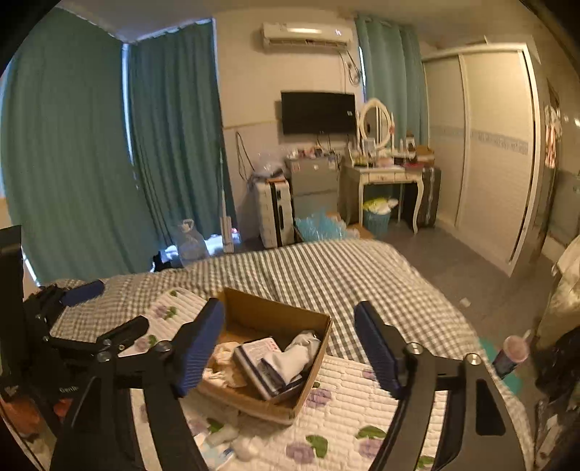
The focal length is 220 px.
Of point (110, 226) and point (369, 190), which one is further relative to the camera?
point (369, 190)

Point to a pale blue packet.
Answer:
(219,457)

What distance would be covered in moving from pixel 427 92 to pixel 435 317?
272.1cm

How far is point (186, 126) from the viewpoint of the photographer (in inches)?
69.08

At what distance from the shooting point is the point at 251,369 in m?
0.320

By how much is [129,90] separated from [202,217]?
160.3 cm

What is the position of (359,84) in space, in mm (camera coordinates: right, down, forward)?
(725, -1637, 1797)

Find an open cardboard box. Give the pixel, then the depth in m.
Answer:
(276, 315), 0.406 m

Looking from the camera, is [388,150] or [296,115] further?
[388,150]

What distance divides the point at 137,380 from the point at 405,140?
266.8 centimetres

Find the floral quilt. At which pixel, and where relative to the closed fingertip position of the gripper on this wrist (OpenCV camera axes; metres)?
(355, 409), offset (0.113, 0.249, 0.161)

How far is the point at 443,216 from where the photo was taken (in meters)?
2.140

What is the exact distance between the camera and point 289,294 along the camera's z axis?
0.555 metres

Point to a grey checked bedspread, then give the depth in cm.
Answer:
[308, 272], 61.6 cm

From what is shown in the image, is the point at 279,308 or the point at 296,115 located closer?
the point at 279,308

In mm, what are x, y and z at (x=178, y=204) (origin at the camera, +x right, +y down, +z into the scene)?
(-1140, -396, 2085)

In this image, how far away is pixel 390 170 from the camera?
1826mm

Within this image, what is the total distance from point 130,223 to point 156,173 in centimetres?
59.8

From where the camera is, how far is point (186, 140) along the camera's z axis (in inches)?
71.31

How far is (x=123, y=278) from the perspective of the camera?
0.620 metres

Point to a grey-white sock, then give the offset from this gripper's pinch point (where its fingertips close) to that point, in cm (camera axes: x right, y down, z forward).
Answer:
[295,357], offset (1.0, 14.4, 19.1)

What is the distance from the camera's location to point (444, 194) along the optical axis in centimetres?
205.2

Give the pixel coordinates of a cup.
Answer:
(513, 353)
